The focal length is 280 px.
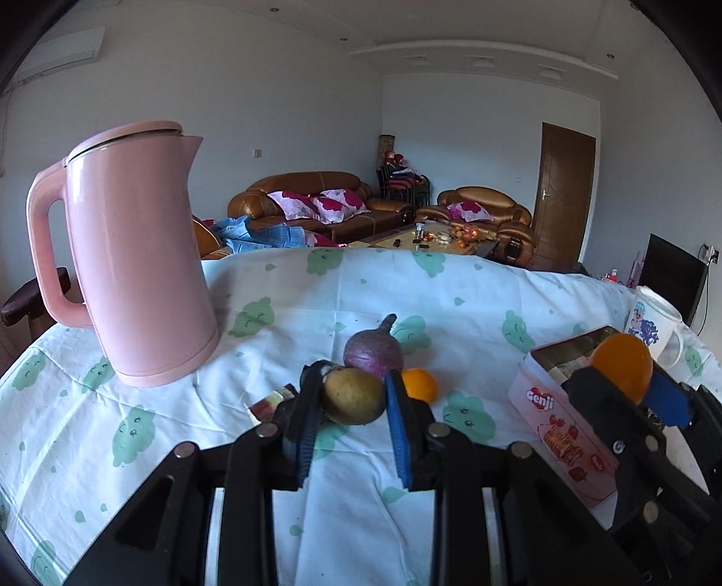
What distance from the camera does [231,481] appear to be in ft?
0.177

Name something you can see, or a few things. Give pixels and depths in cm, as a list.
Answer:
- yellow-brown fruit (354, 396): 10.2 cm
- tin (560, 419): 15.3 cm
- purple root vegetable (374, 349): 20.9 cm
- tall pink kettle (135, 252): 16.8 cm

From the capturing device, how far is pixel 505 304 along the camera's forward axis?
1.049 feet

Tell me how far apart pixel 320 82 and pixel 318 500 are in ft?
12.773

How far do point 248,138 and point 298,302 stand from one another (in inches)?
108.24

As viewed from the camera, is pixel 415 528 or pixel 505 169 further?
pixel 505 169

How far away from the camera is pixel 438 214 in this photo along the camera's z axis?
3.194 meters

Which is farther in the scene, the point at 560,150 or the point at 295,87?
the point at 560,150

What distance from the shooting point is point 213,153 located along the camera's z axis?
2006 millimetres

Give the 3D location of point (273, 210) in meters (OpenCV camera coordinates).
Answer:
(-0.701, -0.863, 2.259)

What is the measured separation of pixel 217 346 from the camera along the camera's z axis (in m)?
0.269

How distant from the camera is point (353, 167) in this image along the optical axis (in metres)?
3.683

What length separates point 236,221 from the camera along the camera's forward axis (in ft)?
4.039

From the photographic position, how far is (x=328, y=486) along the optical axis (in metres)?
0.148

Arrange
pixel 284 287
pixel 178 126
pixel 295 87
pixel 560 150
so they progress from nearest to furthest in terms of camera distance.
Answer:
pixel 178 126 → pixel 284 287 → pixel 295 87 → pixel 560 150

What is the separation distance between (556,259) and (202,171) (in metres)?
4.731

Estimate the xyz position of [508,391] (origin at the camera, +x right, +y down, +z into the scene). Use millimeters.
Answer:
(145, 78, 220)

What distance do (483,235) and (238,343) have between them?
2.297 m
